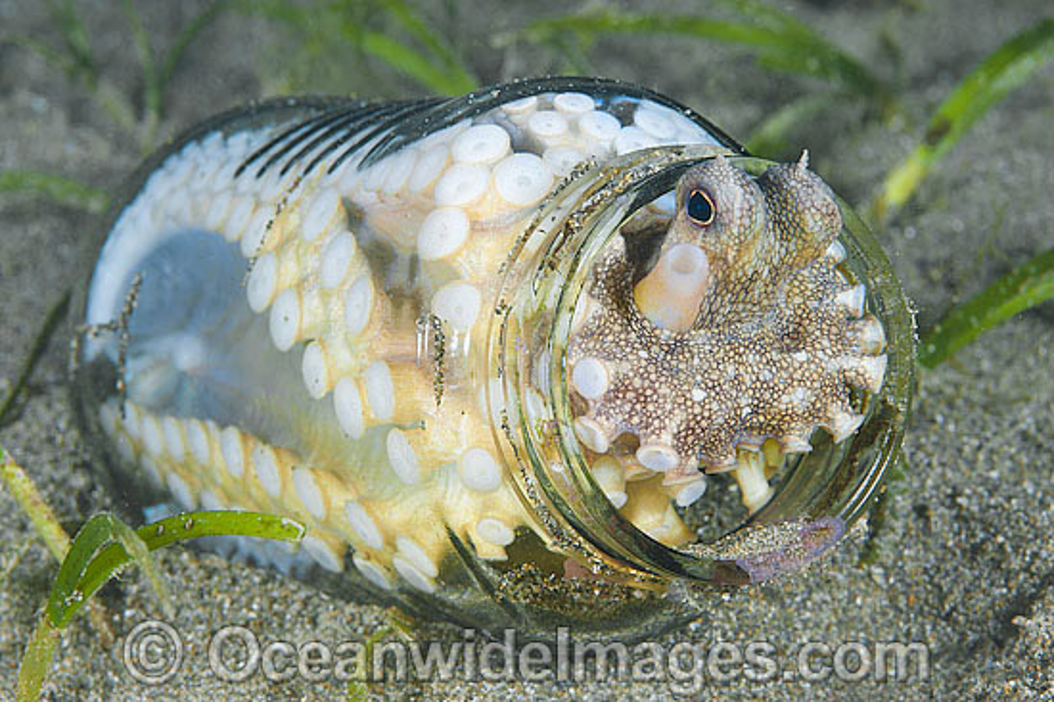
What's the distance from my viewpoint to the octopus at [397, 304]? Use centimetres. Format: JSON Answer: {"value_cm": 20.8}
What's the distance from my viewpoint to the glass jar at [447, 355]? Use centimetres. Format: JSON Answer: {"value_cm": 20.3}
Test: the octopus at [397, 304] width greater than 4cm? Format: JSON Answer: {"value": true}
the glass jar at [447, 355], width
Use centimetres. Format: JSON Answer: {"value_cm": 7.8}
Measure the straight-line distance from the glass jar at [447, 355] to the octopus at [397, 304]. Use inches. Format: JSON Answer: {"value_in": 0.4}
